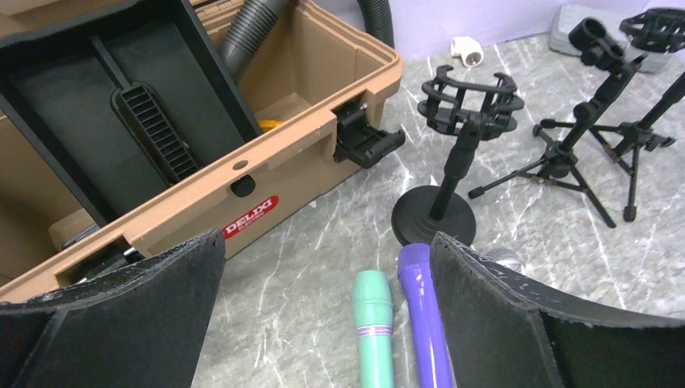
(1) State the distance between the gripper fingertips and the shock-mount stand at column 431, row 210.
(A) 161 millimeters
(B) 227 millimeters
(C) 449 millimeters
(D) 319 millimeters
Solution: (D)
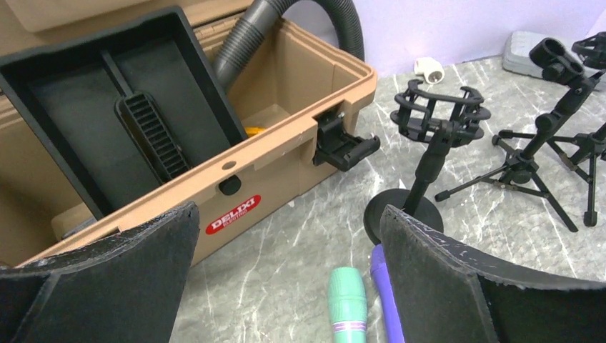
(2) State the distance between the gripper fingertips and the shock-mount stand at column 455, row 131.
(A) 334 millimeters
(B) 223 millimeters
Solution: (B)
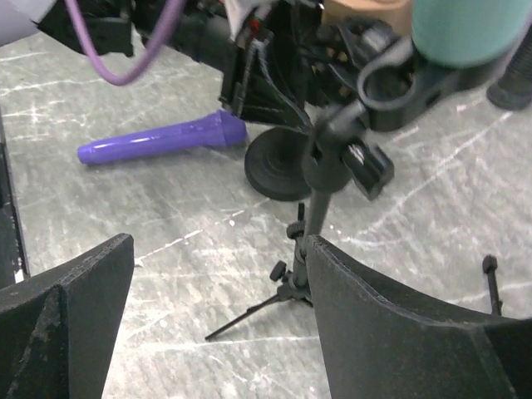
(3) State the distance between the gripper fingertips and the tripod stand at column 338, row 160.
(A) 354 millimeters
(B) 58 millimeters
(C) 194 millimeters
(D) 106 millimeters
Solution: (B)
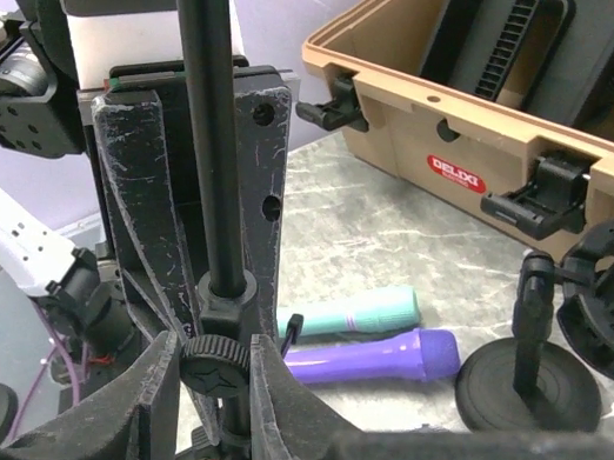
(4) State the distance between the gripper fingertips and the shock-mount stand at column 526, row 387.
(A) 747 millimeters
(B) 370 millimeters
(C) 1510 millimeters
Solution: (B)
